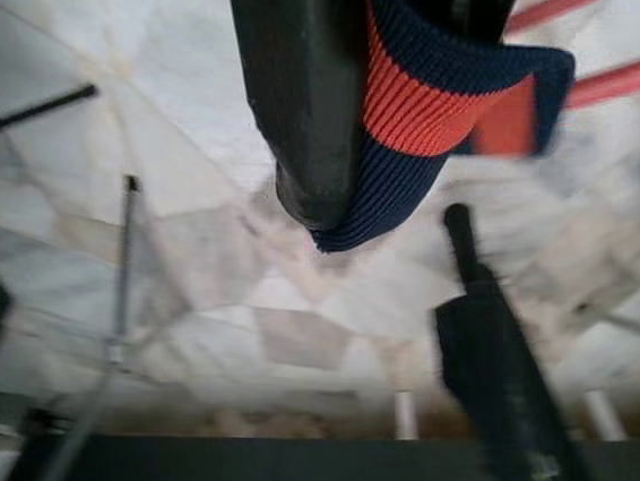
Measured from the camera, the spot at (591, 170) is 34.3 inches away.
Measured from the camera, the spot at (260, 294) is 43.5 inches away.
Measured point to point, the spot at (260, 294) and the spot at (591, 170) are 30.0 inches apart.
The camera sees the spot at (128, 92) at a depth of 32.2 inches.
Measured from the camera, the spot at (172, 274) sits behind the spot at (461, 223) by 10.6 inches.
